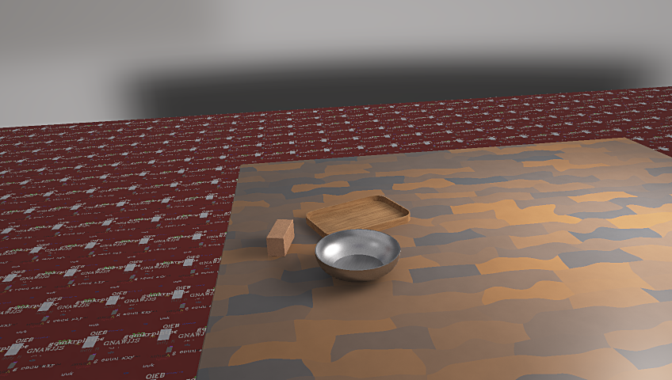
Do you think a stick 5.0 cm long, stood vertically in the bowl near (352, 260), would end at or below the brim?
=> No
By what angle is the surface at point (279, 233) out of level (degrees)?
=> 1 deg
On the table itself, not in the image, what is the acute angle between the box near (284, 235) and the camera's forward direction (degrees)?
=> 9 deg
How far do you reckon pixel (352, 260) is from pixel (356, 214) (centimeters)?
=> 16.4 cm
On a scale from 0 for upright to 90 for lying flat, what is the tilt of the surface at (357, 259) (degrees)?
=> 90 deg
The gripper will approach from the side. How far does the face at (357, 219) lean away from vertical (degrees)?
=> 90 deg
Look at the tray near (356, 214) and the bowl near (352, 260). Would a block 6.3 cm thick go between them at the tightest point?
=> No
